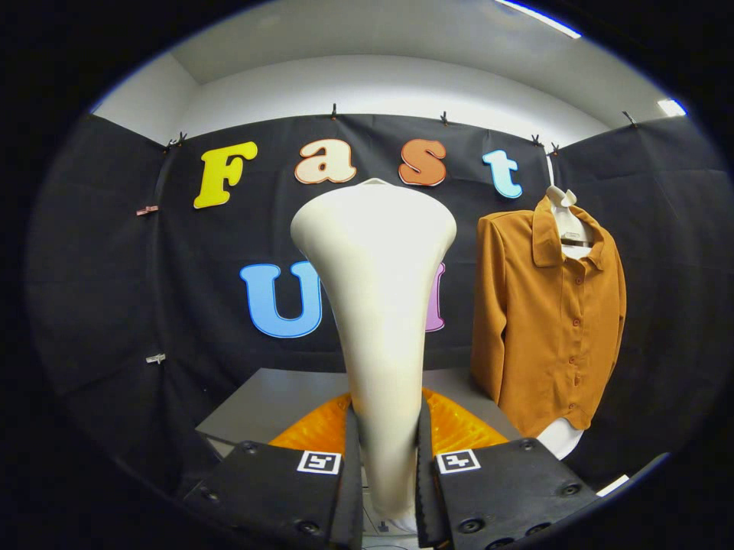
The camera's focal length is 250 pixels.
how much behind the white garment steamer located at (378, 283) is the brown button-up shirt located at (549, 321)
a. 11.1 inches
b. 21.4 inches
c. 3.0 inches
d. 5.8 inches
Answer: a. 11.1 inches
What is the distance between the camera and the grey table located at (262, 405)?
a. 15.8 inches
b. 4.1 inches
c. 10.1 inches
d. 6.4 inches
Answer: a. 15.8 inches
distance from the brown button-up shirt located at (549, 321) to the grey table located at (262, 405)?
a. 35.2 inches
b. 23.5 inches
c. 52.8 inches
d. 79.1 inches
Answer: b. 23.5 inches
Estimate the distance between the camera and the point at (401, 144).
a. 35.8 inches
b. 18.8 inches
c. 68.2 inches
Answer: a. 35.8 inches
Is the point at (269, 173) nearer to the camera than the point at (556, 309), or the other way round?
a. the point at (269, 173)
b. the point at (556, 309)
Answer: b. the point at (556, 309)
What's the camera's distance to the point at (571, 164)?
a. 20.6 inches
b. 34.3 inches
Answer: b. 34.3 inches
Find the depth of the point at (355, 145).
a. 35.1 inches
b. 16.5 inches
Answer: a. 35.1 inches
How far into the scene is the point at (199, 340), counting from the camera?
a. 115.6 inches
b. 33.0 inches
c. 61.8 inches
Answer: b. 33.0 inches
